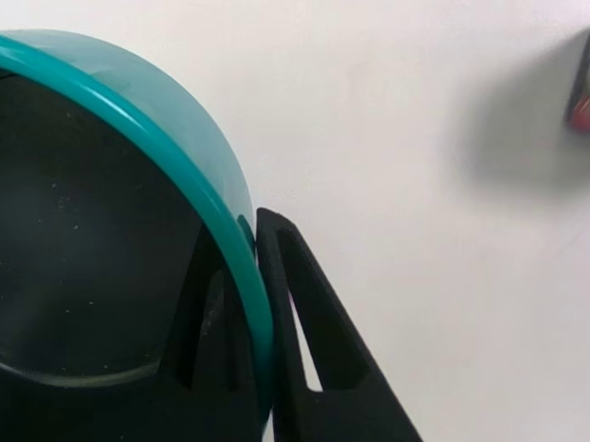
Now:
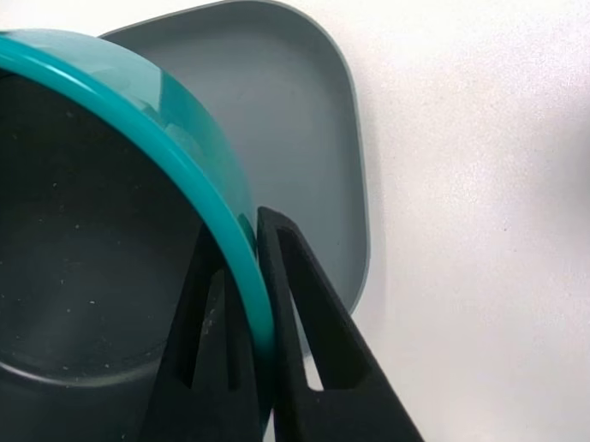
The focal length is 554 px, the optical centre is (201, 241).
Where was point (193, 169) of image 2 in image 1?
moved
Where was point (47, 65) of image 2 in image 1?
on the gripper
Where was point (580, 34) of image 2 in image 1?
out of view
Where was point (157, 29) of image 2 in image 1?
out of view
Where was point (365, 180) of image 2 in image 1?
out of view
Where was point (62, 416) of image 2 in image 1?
moved
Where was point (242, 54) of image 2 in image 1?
out of view
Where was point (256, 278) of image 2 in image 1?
on the gripper
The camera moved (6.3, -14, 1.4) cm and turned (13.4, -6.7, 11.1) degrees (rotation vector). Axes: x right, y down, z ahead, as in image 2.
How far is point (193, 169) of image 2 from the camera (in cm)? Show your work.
In image 1: it moved, so can't triangulate
Depth by eye ≈ 6.3 cm
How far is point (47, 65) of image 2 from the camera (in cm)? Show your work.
In image 1: it moves with the camera, so can't triangulate
Depth by eye ≈ 5.9 cm
